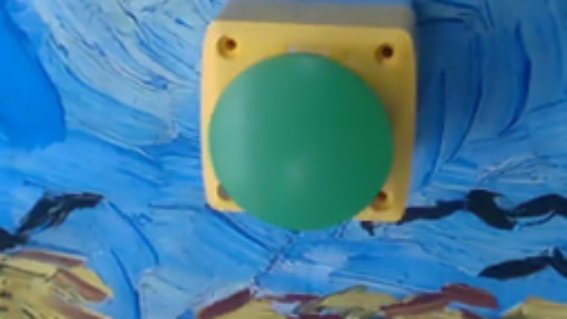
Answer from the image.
> What gripper opening do I need for the round green plastic push-button, in inches? Number only.
2.3
